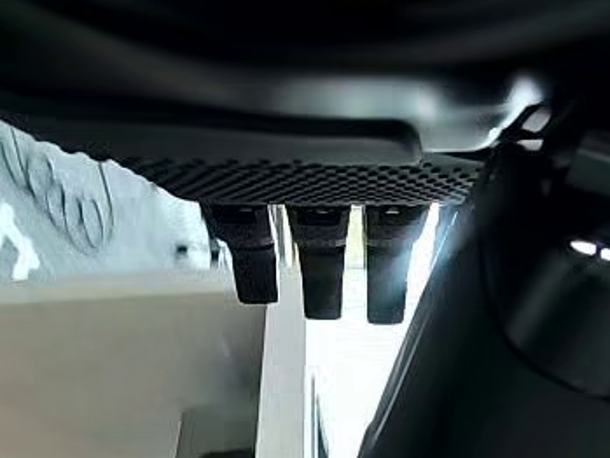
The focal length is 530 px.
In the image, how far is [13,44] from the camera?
68 mm

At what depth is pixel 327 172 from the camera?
83mm

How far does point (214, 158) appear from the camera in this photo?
0.254 feet

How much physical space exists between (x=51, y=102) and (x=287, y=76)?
0.032 m

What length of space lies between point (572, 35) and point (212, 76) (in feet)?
0.129

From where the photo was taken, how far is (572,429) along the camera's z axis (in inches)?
2.34

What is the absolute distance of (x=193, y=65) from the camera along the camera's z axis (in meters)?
0.066

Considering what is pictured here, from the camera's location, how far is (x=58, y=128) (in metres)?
0.079

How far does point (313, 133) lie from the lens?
0.069 metres

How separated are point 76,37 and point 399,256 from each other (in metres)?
0.097

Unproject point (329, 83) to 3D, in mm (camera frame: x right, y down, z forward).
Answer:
(3, -16, 63)

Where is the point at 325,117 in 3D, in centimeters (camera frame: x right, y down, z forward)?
(0.3, -1.3, 6.7)

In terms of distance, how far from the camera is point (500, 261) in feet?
0.196

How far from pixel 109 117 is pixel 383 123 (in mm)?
35

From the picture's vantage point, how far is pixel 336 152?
72 mm

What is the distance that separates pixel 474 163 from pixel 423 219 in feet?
0.165

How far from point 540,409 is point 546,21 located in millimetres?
43

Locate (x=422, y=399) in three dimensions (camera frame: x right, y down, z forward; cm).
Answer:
(1.6, 2.4, 7.0)
